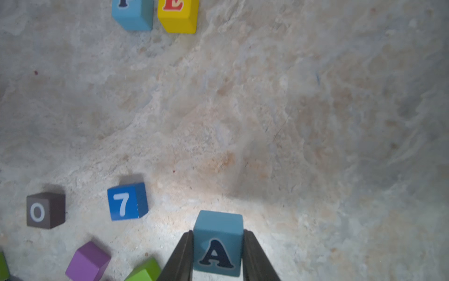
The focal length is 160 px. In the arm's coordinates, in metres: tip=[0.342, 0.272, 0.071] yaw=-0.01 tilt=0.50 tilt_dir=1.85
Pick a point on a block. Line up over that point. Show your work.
Block: at (219, 245)
Going straight down, the gripper lands at: (219, 237)
Gap right in the picture ≈ 0.001 m
Gap up in the picture ≈ 0.002 m
Picture right, in the arm's axes = (cos(yaw), sin(yaw)) = (cos(-0.01), sin(-0.01)) = (1.000, -0.010)
Picture up, in the arm's axes = (-sin(yaw), cos(yaw)) = (0.010, 1.000)
Move = gap right * picture right + gap up * picture up = 0.001 * (1.000, -0.010) + 0.002 * (0.010, 1.000) = (0.001, 0.002) m
Goal = tip + move = (0.342, 0.272) + (0.001, 0.002) = (0.343, 0.274) m
Length of the move = sqrt(0.001^2 + 0.002^2) = 0.002 m
Lined up before the move (within 0.02 m)? 0.002 < 0.02, so yes
